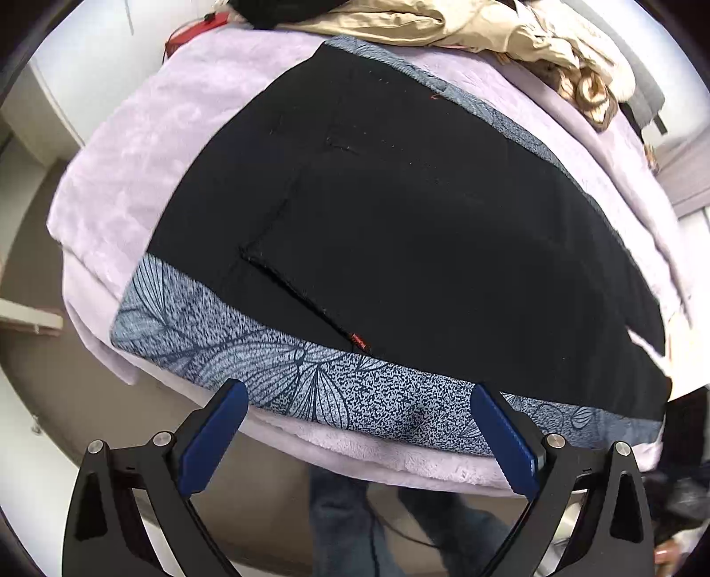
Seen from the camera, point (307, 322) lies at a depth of 13.0 cm.
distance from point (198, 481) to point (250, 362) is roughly 6.3 cm
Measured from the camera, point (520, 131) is 23.3 cm away.
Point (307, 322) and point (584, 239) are 30.0 cm apart.
